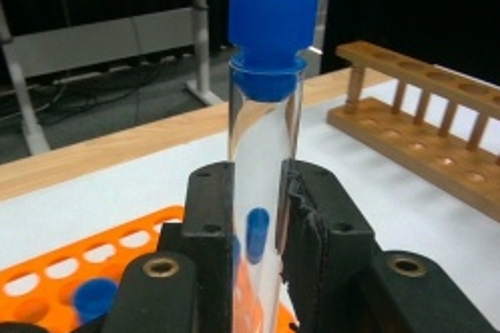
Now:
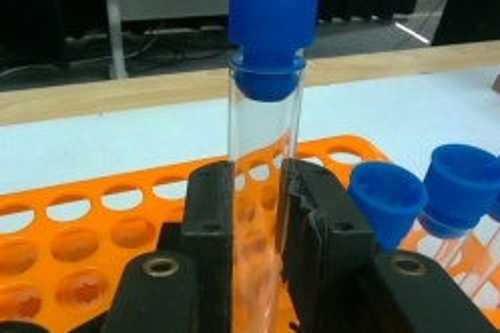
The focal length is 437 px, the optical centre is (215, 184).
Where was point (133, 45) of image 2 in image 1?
[43, 97]
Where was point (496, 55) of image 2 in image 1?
[340, 84]
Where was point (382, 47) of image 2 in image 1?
hidden
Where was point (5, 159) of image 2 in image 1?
out of view
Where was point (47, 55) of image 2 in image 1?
out of view
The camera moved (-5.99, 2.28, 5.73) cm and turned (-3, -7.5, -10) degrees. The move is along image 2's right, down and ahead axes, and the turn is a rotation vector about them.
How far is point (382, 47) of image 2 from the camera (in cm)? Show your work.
Match in image 1: hidden, so can't triangulate
Estimated depth ≈ 218.5 cm
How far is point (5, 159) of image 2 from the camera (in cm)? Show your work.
Match in image 1: out of view, so can't triangulate
Estimated depth ≈ 28.3 cm
